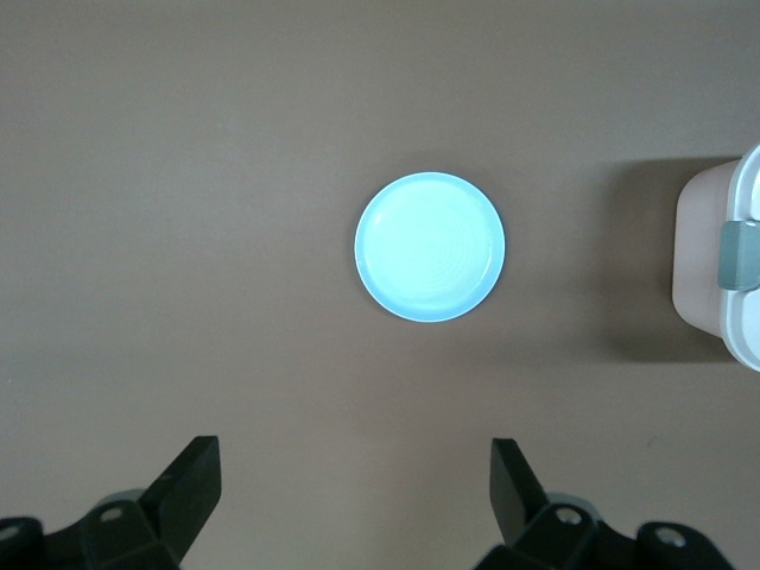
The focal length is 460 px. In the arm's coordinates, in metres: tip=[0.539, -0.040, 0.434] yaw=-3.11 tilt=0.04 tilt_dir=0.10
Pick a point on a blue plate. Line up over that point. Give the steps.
Blue plate: at (431, 244)
Spot straight below the gripper: (389, 308)
Error right in the image ≈ 0.056 m
Error up in the image ≈ 0.080 m
Image right, in the arm's axes = (cos(yaw), sin(yaw)) = (cos(-3.11), sin(-3.11)) = (-1.000, -0.032)
Image up, in the arm's axes = (-sin(yaw), cos(yaw)) = (0.032, -1.000)
Move = error right * image right + error up * image up = 0.056 * (-1.000, -0.032) + 0.080 * (0.032, -1.000) = (-0.053, -0.082) m
New position = tip + move = (0.539, -0.040) + (-0.053, -0.082) = (0.486, -0.122) m
Length of the move = sqrt((-0.053)^2 + (-0.082)^2) = 0.098 m
Lined up before moving (within 0.02 m)? 0.098 >= 0.02, so no
